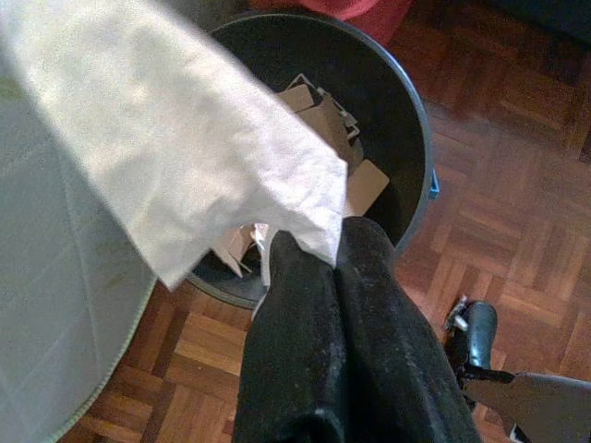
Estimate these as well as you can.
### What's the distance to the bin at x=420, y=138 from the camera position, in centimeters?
38.6

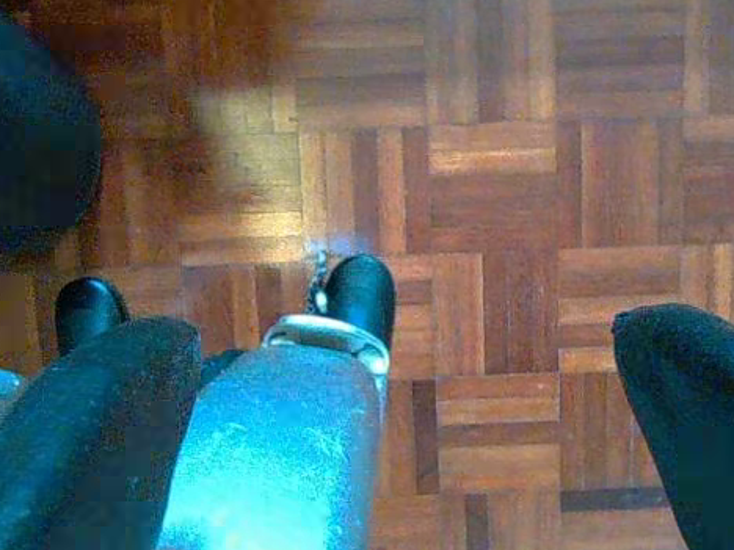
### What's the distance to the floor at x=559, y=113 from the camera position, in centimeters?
62.5

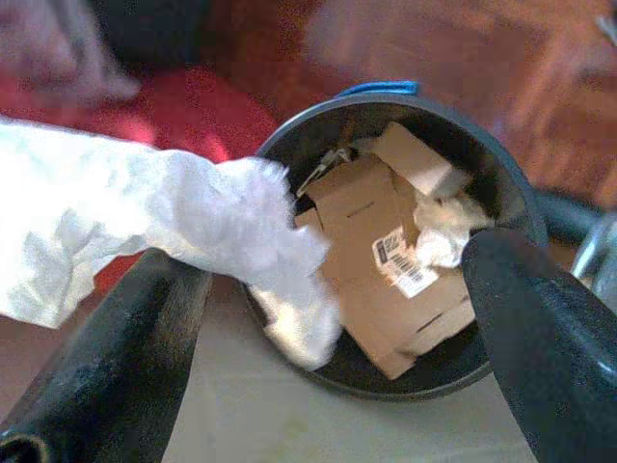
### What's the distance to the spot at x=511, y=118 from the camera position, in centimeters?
57.4

